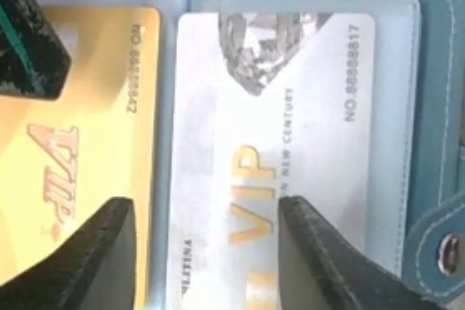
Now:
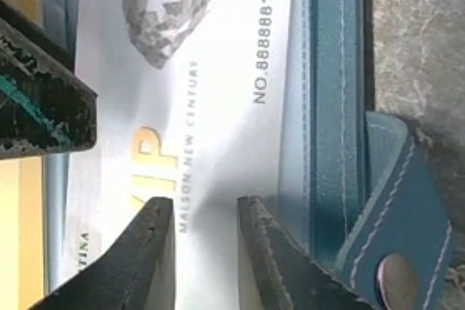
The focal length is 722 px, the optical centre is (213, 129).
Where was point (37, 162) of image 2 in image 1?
[148, 166]
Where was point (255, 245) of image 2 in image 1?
on the gripper
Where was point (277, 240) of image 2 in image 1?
on the gripper
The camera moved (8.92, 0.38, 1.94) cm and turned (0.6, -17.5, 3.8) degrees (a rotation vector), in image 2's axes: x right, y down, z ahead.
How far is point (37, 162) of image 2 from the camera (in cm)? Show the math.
Match in image 1: (148, 166)
Lens distortion: small
Corrected for the turn = (148, 166) rotated by (-0.6, 17.5, -3.8) degrees = (374, 171)
Disparity in x = 374 - 37 = 337 px
Pixels from centre = 374 - 213 = 161 px
Depth = (focal length * move right - pixels from centre * move ahead) / disparity = (722 * 8.92 - 161 * 1.94) / 337 = (6440.24 - 312.34) / 337 = 6127.9 / 337 = 18.2 cm
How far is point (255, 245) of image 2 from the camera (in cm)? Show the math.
Match in image 1: it moves with the camera, so can't triangulate
Depth by eye ≈ 11.3 cm
